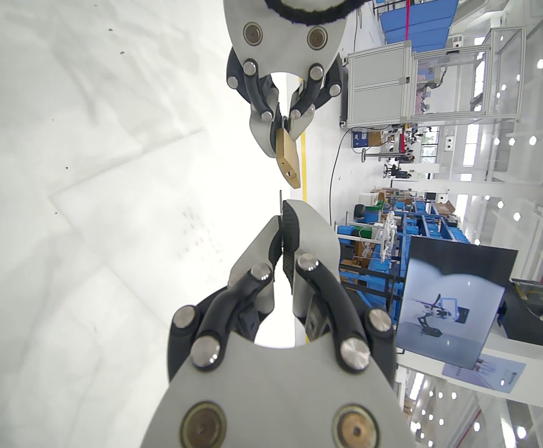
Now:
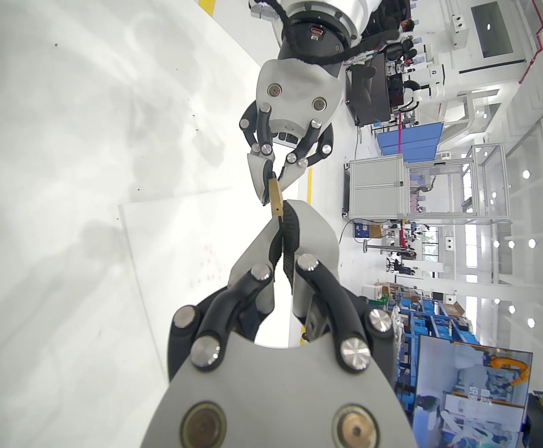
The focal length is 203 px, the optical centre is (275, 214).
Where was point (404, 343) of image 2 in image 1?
[396, 241]
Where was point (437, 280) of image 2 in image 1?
[431, 181]
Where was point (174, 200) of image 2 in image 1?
[123, 169]
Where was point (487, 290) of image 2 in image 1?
[479, 188]
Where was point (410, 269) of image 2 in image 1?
[406, 172]
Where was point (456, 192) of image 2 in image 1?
[466, 86]
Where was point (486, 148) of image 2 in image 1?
[505, 32]
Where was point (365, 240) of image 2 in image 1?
[363, 149]
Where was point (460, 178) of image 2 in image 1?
[472, 69]
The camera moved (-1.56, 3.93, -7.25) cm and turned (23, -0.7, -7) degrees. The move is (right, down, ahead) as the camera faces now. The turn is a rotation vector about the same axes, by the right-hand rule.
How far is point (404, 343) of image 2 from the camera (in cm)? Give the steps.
In image 1: (396, 241)
Lens distortion: too large to triangulate
Estimated depth: about 361.7 cm
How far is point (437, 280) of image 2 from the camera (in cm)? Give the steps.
In image 1: (431, 181)
Lens distortion: too large to triangulate
Estimated depth: about 606.6 cm
